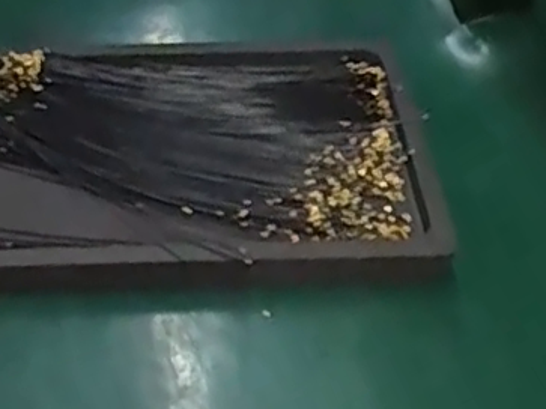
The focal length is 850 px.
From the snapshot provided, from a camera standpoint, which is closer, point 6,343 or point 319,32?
point 6,343

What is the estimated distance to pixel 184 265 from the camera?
0.38 metres

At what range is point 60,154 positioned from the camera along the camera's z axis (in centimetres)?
42.8

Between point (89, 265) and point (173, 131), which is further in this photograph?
point (173, 131)

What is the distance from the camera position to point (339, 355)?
0.38 meters

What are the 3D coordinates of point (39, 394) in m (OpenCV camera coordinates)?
(-0.098, 0.080, 0.355)

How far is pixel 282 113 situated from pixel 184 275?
0.399ft

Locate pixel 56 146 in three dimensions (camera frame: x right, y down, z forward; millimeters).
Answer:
(-112, -30, 432)

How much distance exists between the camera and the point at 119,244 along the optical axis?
390 millimetres

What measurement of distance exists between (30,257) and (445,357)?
0.621 ft

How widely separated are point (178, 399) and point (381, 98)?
0.20 m

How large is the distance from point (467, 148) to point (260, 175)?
0.11m

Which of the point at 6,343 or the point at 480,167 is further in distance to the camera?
the point at 480,167

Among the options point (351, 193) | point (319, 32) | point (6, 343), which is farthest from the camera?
point (319, 32)

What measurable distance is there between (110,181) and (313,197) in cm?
10.0

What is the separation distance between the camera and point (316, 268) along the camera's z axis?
0.39 meters

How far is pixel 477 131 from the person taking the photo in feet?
1.50

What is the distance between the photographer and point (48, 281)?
0.38 meters

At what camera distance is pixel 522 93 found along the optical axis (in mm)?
479

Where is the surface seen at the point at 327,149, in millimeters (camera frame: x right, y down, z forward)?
(27, -28, 440)

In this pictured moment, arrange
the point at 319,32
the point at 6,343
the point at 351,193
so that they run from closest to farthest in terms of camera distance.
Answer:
the point at 6,343 < the point at 351,193 < the point at 319,32

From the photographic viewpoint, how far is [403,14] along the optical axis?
0.54 m
